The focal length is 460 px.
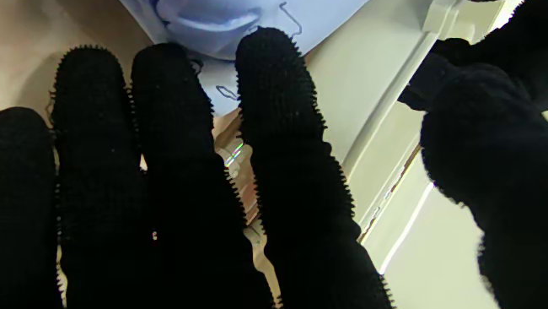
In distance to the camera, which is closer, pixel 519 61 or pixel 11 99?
pixel 11 99

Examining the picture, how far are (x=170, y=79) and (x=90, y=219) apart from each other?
36 mm

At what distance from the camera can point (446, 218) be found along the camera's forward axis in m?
0.448

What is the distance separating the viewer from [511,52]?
228 millimetres

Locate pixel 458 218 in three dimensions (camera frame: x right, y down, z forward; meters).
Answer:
(0.165, 0.057, 0.447)

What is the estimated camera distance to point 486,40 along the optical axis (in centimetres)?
24.0

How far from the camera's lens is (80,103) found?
3.76 inches

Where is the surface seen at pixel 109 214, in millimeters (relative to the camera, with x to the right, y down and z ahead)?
(-32, 12, 87)

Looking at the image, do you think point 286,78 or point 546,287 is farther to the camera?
point 286,78

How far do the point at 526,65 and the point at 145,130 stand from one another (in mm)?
187

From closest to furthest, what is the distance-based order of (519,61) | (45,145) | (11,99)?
(45,145) < (11,99) < (519,61)

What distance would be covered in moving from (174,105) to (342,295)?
5.3 centimetres

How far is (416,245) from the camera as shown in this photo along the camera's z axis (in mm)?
442

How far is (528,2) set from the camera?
226 mm

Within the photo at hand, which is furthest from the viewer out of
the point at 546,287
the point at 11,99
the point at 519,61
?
the point at 519,61

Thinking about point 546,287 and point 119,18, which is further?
point 119,18

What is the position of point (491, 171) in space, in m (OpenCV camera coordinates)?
(0.034, 0.003, 0.078)

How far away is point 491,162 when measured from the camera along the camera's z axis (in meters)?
0.079

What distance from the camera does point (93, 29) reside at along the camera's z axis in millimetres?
131

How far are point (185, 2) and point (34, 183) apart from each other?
0.050m

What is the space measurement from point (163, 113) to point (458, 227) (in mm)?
399

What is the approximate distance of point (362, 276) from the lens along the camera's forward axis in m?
0.096

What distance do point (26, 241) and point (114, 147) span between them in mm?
25
